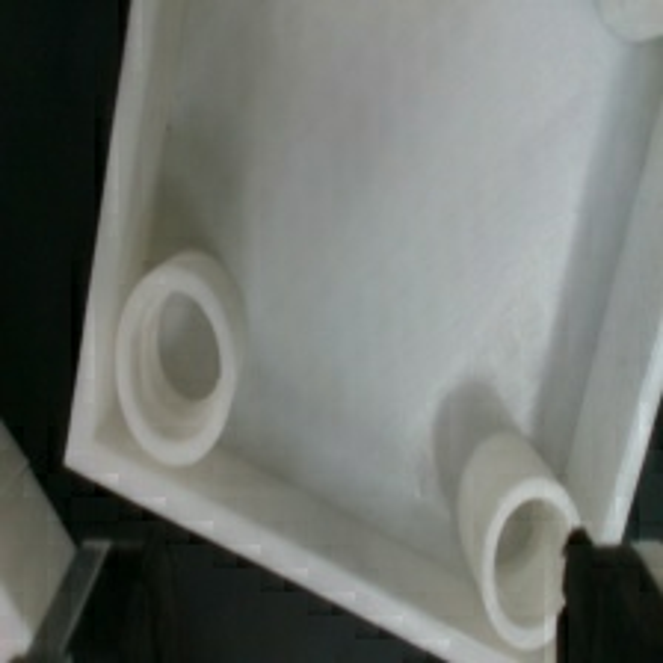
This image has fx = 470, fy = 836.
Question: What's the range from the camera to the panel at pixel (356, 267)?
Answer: Estimated at 15.9 centimetres.

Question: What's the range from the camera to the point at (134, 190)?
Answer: Estimated at 13.9 centimetres.

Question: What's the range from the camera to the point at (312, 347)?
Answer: Estimated at 16.0 centimetres.

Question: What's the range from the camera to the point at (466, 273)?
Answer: Estimated at 16.1 centimetres.

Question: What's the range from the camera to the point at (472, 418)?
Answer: Estimated at 16.7 centimetres.

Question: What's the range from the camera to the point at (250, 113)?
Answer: Estimated at 15.1 centimetres.

